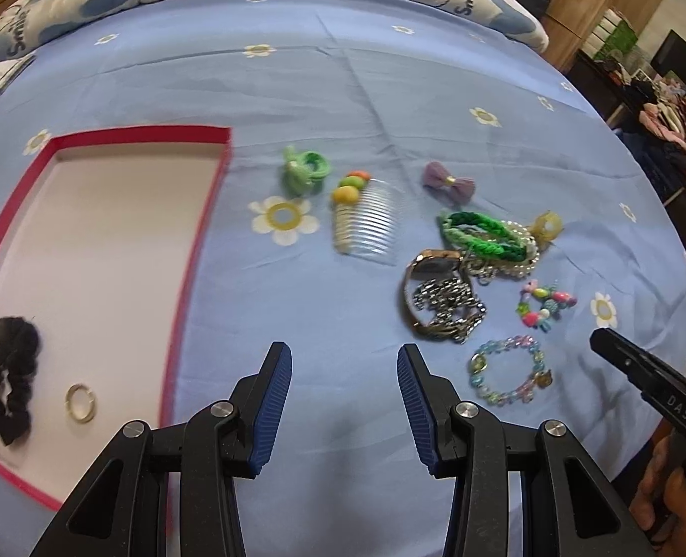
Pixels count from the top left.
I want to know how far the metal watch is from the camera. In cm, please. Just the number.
21.1
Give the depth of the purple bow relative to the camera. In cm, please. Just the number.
25.1
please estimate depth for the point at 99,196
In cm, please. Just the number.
19.3
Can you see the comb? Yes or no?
yes
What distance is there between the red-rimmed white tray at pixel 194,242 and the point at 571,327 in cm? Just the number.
30.9
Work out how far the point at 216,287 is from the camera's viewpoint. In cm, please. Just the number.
18.3
